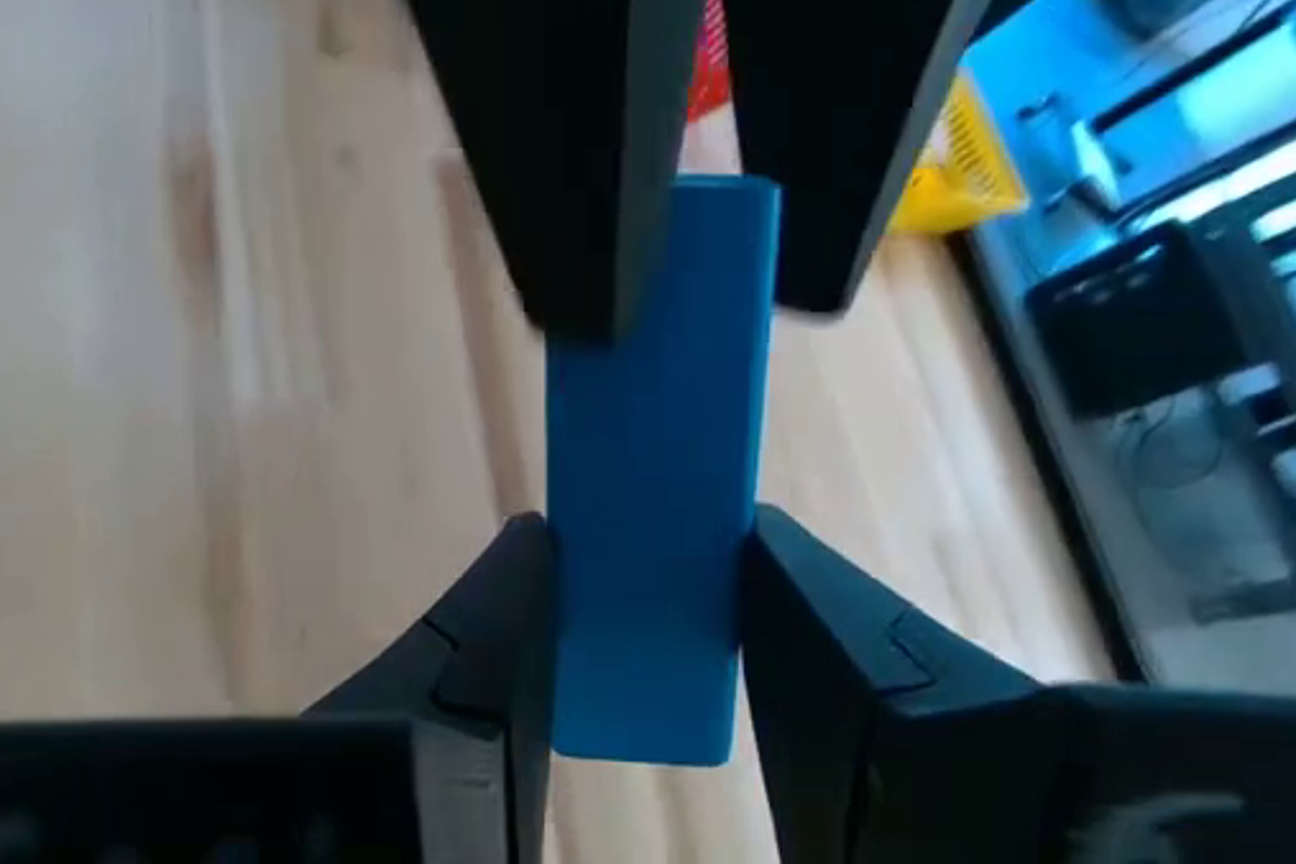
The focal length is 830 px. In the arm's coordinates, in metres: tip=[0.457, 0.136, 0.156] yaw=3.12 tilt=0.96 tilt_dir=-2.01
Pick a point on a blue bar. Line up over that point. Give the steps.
Blue bar: at (660, 466)
Going straight down, the gripper lands at: (639, 547)
Error right in the image: about -0.009 m (as if seen from straight overhead; perspective puts the point's pixel right of the landing spot)
Error up in the image: about 0.004 m
Image right, in the arm's axes = (cos(yaw), sin(yaw)) = (cos(3.12), sin(3.12)) = (-1.000, 0.022)
Image up, in the arm's axes = (-sin(yaw), cos(yaw)) = (-0.022, -1.000)
Move = error right * image right + error up * image up = -0.009 * (-1.000, 0.022) + 0.004 * (-0.022, -1.000) = (0.009, -0.004) m
New position = tip + move = (0.457, 0.136) + (0.009, -0.004) = (0.466, 0.132) m
Distance to move = sqrt(0.009^2 + (-0.004)^2) = 0.010 m
Lined up already (within 0.02 m)? 0.010 < 0.02, so yes
